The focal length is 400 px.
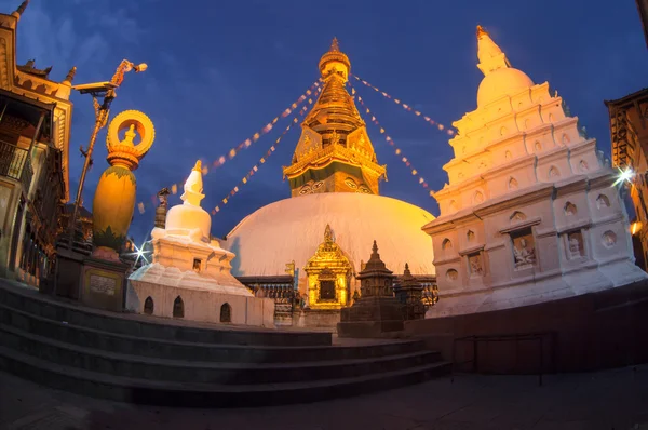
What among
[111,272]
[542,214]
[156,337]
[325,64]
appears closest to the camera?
[156,337]

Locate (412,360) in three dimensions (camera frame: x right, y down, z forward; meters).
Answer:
(1.80, 2.96, 8.12)

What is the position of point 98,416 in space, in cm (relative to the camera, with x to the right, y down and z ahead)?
(-224, 200, 396)

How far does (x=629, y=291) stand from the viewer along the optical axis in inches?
306

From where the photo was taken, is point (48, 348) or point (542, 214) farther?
point (542, 214)

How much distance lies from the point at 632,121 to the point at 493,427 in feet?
57.0

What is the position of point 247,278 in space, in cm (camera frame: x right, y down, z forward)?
(-460, 382, 2408)

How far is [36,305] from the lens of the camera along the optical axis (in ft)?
20.3

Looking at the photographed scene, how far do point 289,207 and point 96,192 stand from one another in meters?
23.9

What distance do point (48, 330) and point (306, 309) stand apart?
1749 centimetres

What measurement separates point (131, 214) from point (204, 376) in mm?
4963

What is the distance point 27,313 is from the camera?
5.86m

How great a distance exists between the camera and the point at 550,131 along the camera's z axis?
13.7 m

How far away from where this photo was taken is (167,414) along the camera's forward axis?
4316 mm

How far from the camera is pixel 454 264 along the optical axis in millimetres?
14172

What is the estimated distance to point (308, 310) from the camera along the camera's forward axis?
73.3ft

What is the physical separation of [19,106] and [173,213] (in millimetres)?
5957

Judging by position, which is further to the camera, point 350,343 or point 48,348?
point 350,343

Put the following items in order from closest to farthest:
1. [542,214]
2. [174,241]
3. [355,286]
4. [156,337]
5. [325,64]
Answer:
[156,337]
[542,214]
[174,241]
[355,286]
[325,64]

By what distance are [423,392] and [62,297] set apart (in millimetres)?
6662

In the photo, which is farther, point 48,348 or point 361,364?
point 361,364

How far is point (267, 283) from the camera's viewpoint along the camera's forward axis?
24.0m

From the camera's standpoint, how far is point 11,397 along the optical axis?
402cm
